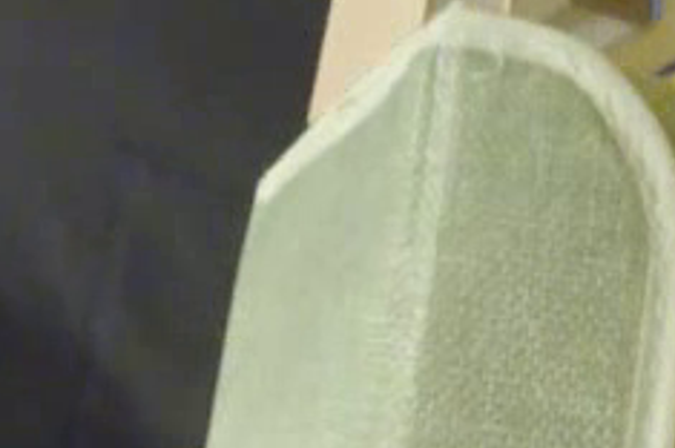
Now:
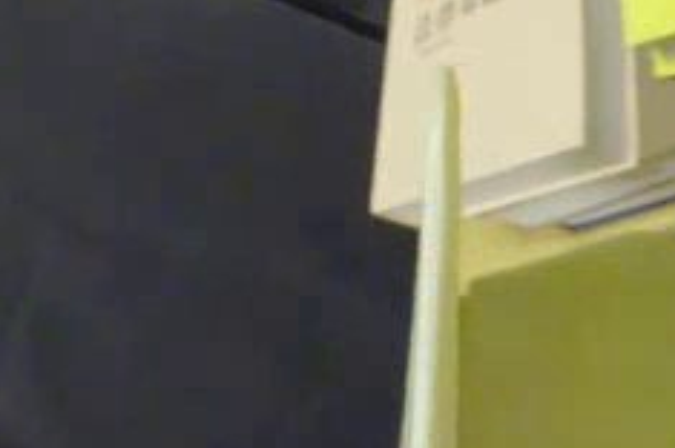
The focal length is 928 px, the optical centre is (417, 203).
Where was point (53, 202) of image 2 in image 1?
[133, 136]
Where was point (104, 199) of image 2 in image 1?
[183, 132]
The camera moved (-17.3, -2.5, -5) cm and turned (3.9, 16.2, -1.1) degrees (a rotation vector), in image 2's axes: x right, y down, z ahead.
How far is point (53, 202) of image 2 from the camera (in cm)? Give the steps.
Match in image 1: (133, 136)
Lens distortion: too large to triangulate
Depth by eye ≈ 81.9 cm
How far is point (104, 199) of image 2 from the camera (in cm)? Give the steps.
Match in image 1: (183, 132)
Lens distortion: too large to triangulate
Depth by eye ≈ 84.1 cm
